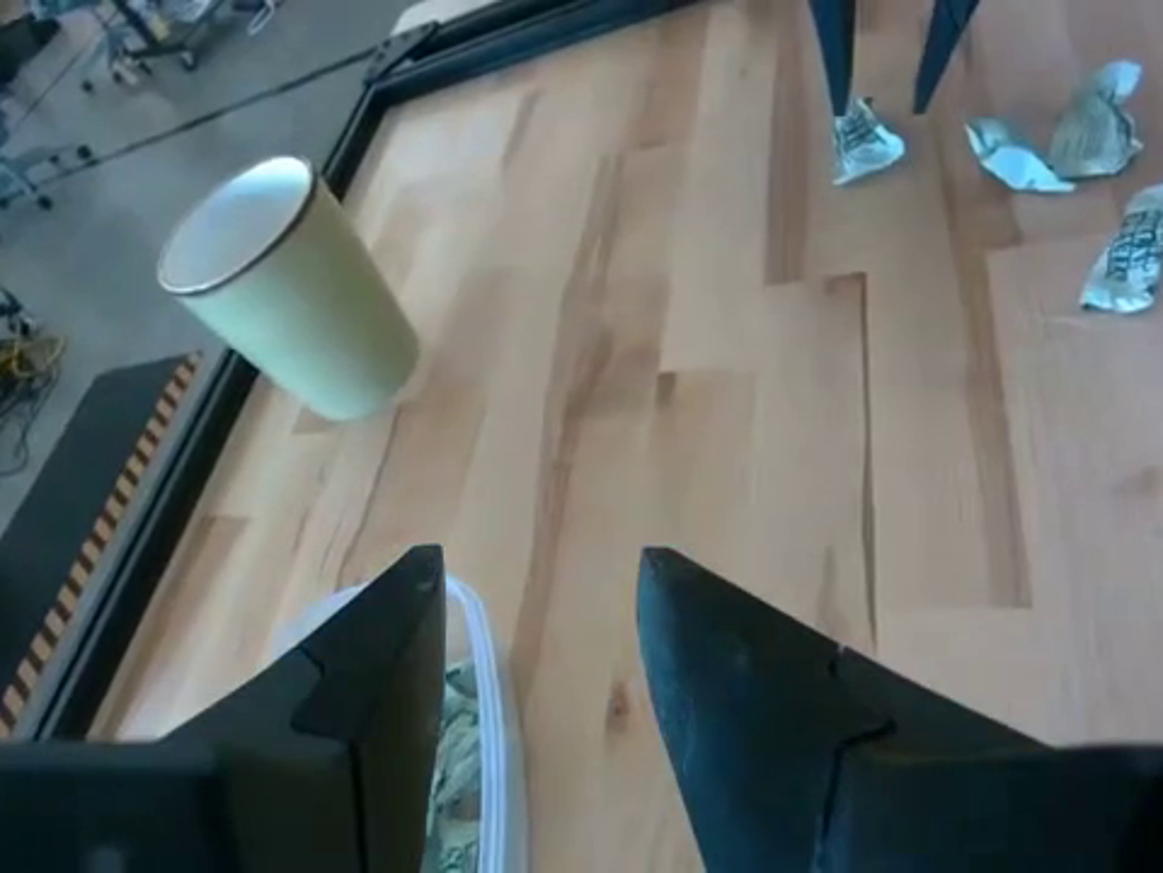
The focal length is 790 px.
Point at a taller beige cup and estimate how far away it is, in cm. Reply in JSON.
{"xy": [267, 267], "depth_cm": 36.0}
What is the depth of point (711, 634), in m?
0.081
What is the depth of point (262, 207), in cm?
37.8
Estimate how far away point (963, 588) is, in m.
0.250
